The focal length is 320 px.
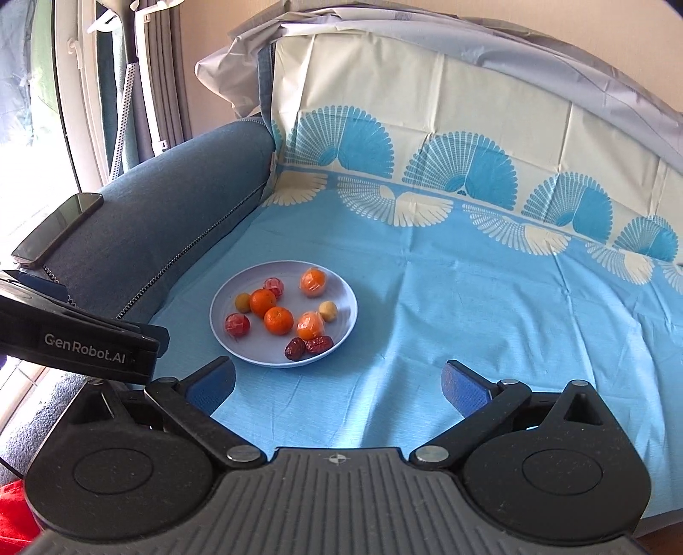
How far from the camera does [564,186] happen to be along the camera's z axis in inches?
23.57

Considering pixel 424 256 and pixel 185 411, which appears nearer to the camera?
pixel 185 411

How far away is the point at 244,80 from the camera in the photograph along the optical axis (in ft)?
2.272

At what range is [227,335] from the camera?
1.293 ft

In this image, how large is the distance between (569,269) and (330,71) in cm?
68.0

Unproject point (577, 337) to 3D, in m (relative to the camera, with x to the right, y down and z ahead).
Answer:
(0.383, 0.081, 0.406)

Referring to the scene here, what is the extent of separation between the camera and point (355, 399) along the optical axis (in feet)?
1.129

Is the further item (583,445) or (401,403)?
(401,403)

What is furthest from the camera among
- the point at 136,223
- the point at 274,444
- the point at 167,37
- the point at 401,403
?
the point at 167,37

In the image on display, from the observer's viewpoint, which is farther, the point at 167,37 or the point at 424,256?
the point at 167,37

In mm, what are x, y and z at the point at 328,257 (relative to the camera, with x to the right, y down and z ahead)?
(-19, -49, 548)

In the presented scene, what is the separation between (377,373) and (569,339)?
0.318 meters

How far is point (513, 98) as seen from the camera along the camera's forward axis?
547 millimetres

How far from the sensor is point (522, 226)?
25.40 inches

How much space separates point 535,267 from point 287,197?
55.8cm

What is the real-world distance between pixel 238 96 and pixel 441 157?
55.4cm

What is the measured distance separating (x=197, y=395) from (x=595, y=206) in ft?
2.874

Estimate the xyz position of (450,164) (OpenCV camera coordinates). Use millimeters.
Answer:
(254, -278, 664)

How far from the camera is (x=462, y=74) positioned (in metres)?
0.556

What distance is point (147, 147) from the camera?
2.716 ft

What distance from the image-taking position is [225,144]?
0.597 metres

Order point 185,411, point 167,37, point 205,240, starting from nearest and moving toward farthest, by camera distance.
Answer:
point 185,411 < point 205,240 < point 167,37

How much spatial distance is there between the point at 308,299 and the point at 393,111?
1.572ft
